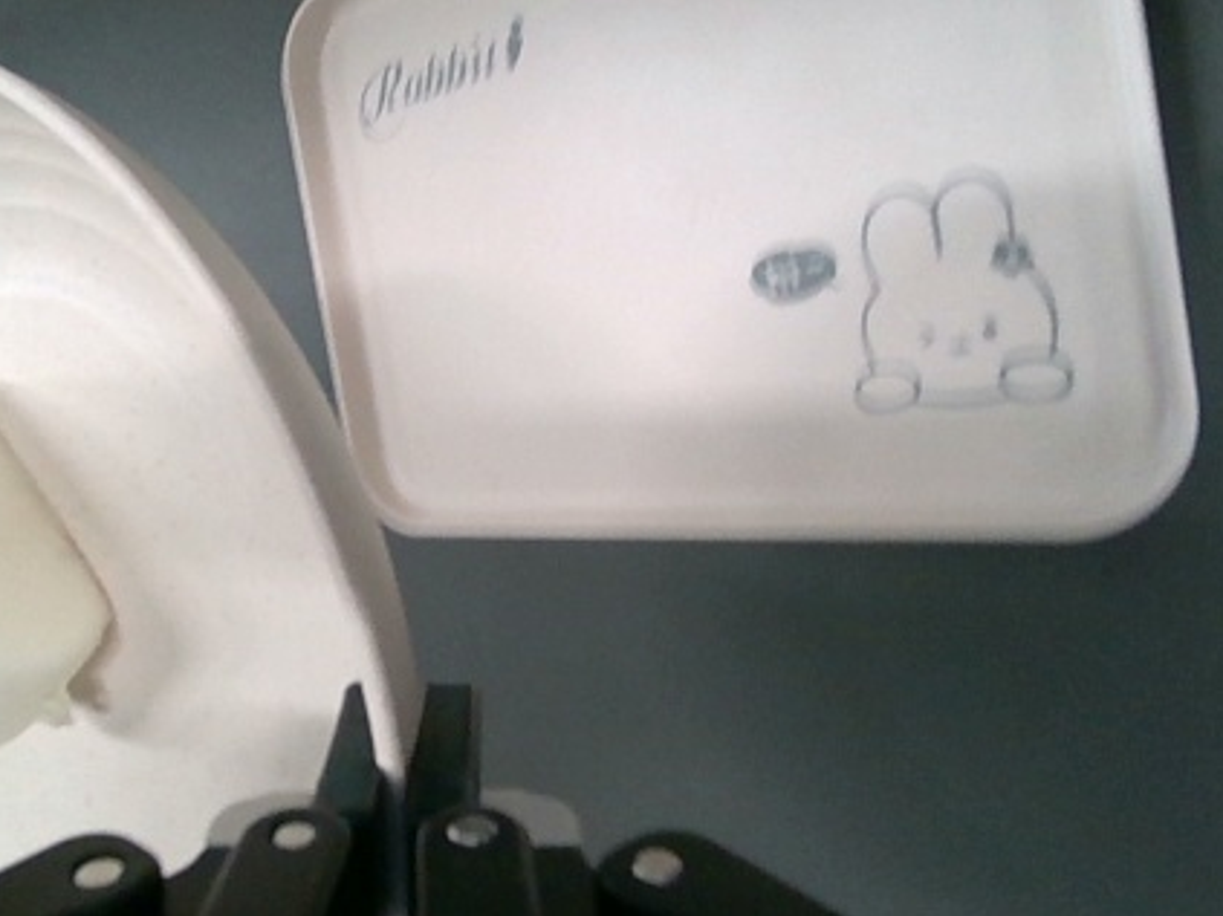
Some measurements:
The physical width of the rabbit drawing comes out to 1.8 inches.
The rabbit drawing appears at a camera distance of 12.2 inches.
